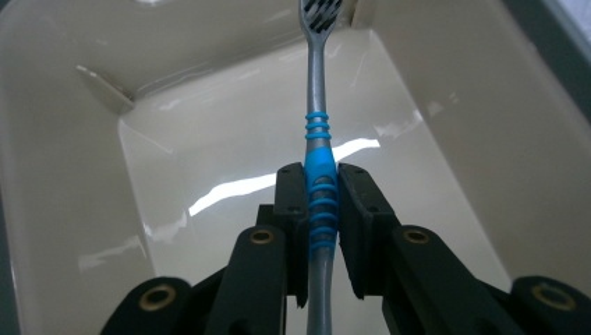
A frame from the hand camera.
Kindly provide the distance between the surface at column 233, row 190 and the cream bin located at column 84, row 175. 70 millimetres
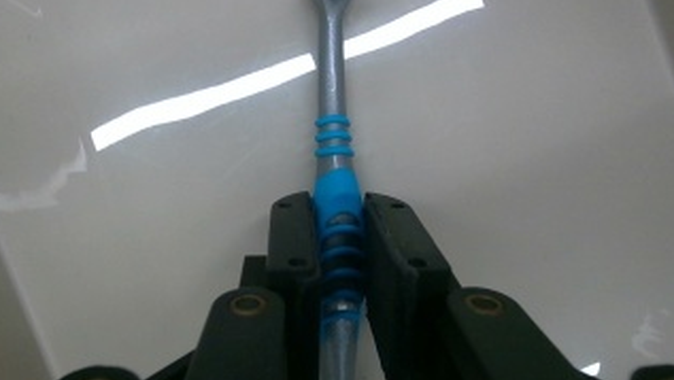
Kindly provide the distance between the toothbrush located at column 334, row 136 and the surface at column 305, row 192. 24 millimetres
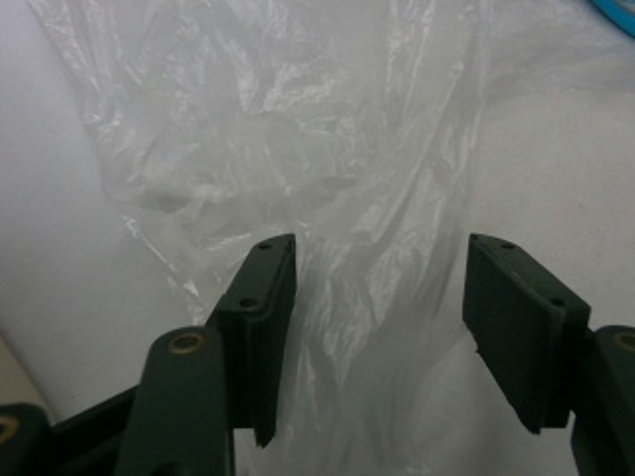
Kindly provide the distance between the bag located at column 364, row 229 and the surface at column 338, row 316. 21 millimetres
